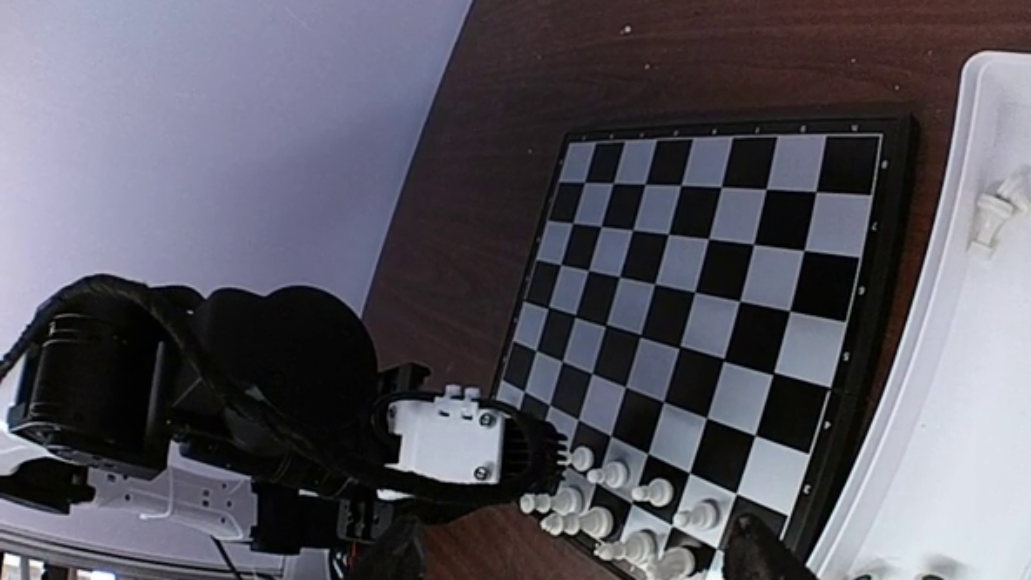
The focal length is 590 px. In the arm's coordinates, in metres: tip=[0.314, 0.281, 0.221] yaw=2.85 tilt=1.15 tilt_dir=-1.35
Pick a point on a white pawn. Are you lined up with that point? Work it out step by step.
White pawn: pixel (655, 493)
Spot straight below the gripper: (919, 501)
Gap right in the picture ≈ -0.137 m
Gap up in the picture ≈ 0.025 m
Picture right, in the arm's axes = (cos(yaw), sin(yaw)) = (cos(2.85), sin(2.85)) = (-0.958, 0.287)
Picture up, in the arm's axes = (-sin(yaw), cos(yaw)) = (-0.287, -0.958)
Move = gap right × picture right + gap up × picture up = -0.137 × (-0.958, 0.287) + 0.025 × (-0.287, -0.958) = (0.124, -0.063) m
Target = tip + move = (0.314, 0.281) + (0.124, -0.063) = (0.438, 0.218) m
Distance to move = √(0.124² + (-0.063)²) = 0.139 m
Lined up (within 0.02 m)? 0.139 ≥ 0.02, so no
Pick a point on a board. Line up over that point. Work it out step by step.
Board: pixel (694, 337)
Spot straight below the gripper: (919, 501)
Gap right in the picture ≈ -0.106 m
Gap up in the picture ≈ 0.108 m
Picture right, in the arm's axes = (cos(yaw), sin(yaw)) = (cos(2.85), sin(2.85)) = (-0.958, 0.287)
Picture up, in the arm's axes = (-sin(yaw), cos(yaw)) = (-0.287, -0.958)
Move = gap right × picture right + gap up × picture up = -0.106 × (-0.958, 0.287) + 0.108 × (-0.287, -0.958) = (0.071, -0.134) m
Target = tip + move = (0.314, 0.281) + (0.071, -0.134) = (0.385, 0.147) m
Distance to move = √(0.071² + (-0.134)²) = 0.152 m
Lined up to begin with (within 0.02 m)? 0.152 ≥ 0.02, so no
